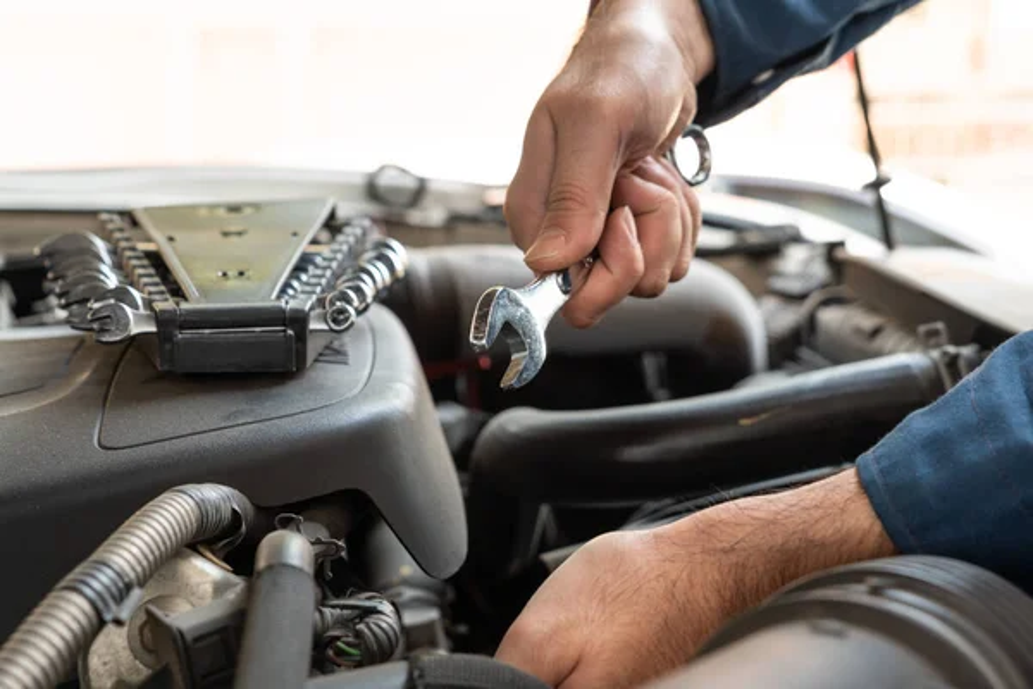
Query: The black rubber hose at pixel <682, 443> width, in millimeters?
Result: ~58mm
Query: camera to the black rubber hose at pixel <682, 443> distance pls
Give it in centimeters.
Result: ~100.4cm
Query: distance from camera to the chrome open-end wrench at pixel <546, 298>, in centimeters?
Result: ~92.2cm
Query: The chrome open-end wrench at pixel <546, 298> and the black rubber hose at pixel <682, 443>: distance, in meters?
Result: ~0.147m
